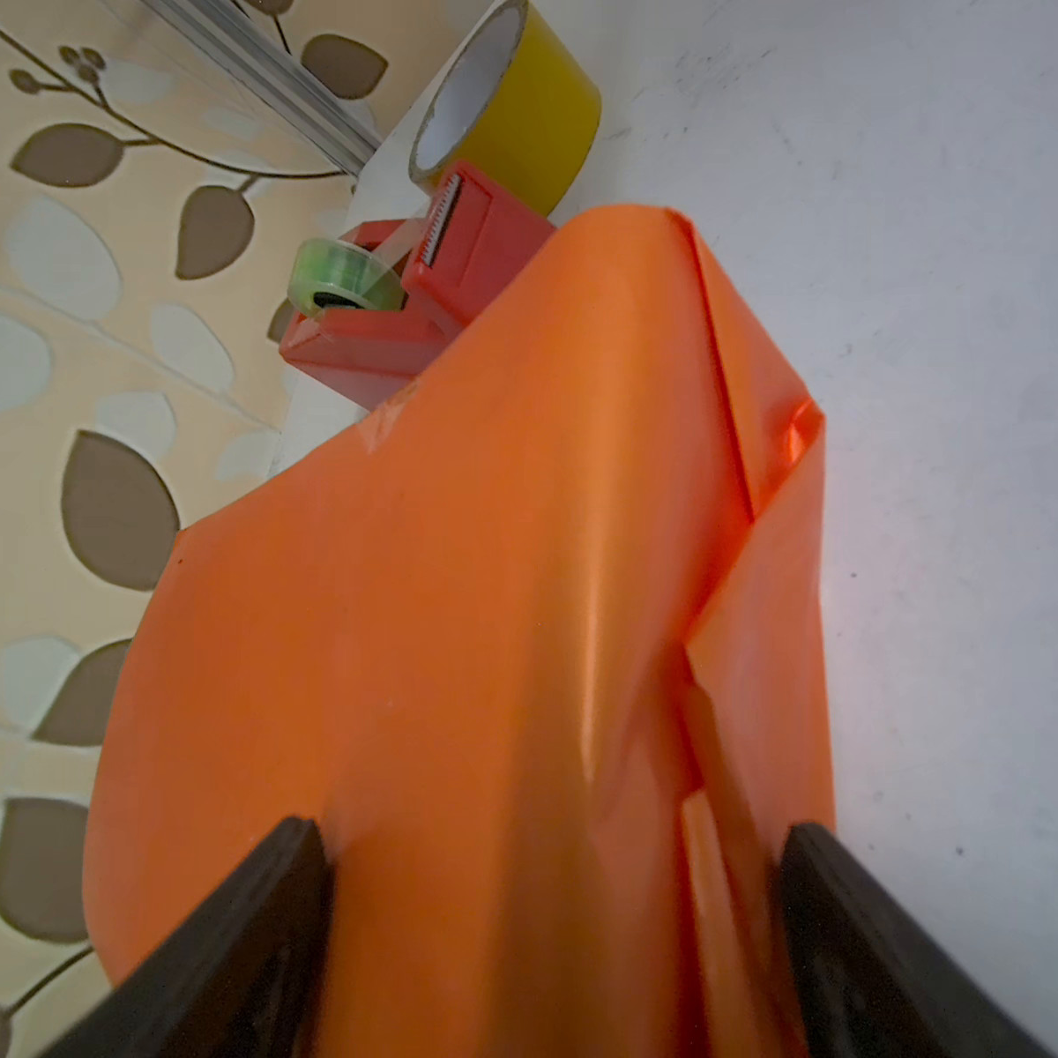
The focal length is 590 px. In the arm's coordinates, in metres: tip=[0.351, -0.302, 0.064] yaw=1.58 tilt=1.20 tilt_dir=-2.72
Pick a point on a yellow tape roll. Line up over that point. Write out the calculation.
Yellow tape roll: pixel (518, 99)
Going straight down, the gripper lands at: (553, 870)
Offset right in the image ≈ -0.020 m
Offset up in the image ≈ 0.271 m
Image right, in the arm's axes = (cos(yaw), sin(yaw)) = (cos(1.58), sin(1.58)) = (-0.009, 1.000)
Image up, in the arm's axes = (-sin(yaw), cos(yaw)) = (-1.000, -0.009)
Move = offset right · image right + offset up · image up = -0.020 · (-0.009, 1.000) + 0.271 · (-1.000, -0.009) = (-0.271, -0.022) m
Target = tip + move = (0.351, -0.302) + (-0.271, -0.022) = (0.080, -0.324) m
Distance to move = √((-0.271)² + (-0.022)²) = 0.272 m
Lined up before the move (within 0.02 m)? 0.272 ≥ 0.02, so no
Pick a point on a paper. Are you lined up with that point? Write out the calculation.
Paper: pixel (492, 548)
Going straight down, the gripper lands at: (553, 870)
Offset right in the image ≈ 0.014 m (as if seen from straight overhead; perspective puts the point's pixel left of the landing spot)
Offset up in the image ≈ 0.038 m
Image right, in the arm's axes = (cos(yaw), sin(yaw)) = (cos(1.58), sin(1.58)) = (-0.009, 1.000)
Image up, in the arm's axes = (-sin(yaw), cos(yaw)) = (-1.000, -0.009)
Move = offset right · image right + offset up · image up = 0.014 · (-0.009, 1.000) + 0.038 · (-1.000, -0.009) = (-0.038, 0.014) m
Target = tip + move = (0.351, -0.302) + (-0.038, 0.014) = (0.313, -0.288) m
Distance to move = √((-0.038)² + 0.014²) = 0.040 m
Lined up (within 0.02 m)? 0.040 ≥ 0.02, so no
